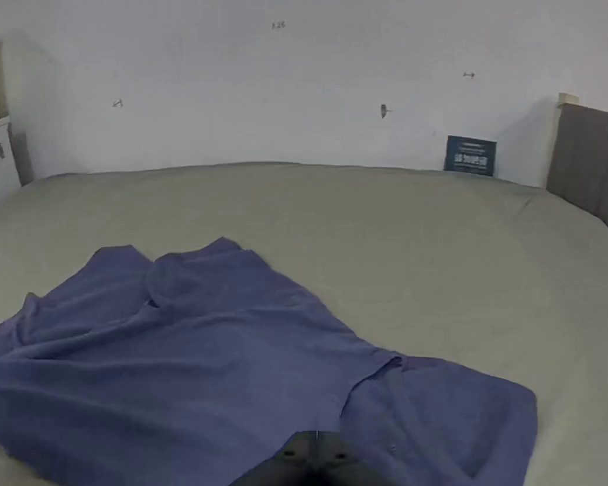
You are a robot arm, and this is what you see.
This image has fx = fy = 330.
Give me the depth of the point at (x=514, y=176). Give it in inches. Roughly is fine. About 40 in
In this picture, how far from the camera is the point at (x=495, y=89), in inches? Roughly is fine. About 36 in
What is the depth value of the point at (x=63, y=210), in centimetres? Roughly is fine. About 79 cm
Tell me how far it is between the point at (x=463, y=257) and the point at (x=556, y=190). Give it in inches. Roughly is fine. About 26 in
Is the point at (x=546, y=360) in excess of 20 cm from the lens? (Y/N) Y
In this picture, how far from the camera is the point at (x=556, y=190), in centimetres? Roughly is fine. About 83 cm
